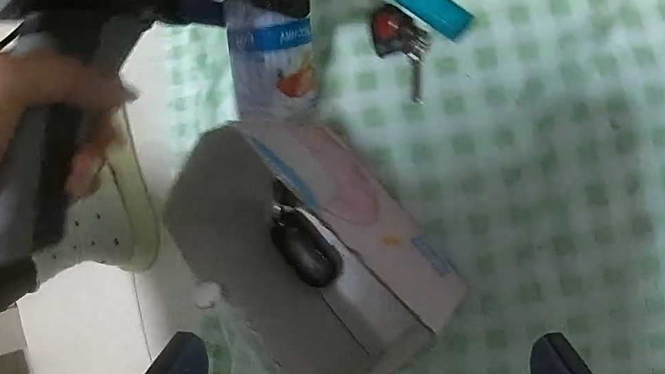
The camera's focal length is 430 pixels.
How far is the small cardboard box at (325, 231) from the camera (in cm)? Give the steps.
True span ≈ 12.8 cm
Endpoints: (236, 309), (380, 184)
Apparent span = √((380 - 236)² + (309 - 184)²) = 191 px
Distance = focal length × true span / apparent span = 430 × 12.8 / 191 = 28.8 cm
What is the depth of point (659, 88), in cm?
23.2
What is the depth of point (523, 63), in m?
0.268
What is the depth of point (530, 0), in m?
0.258
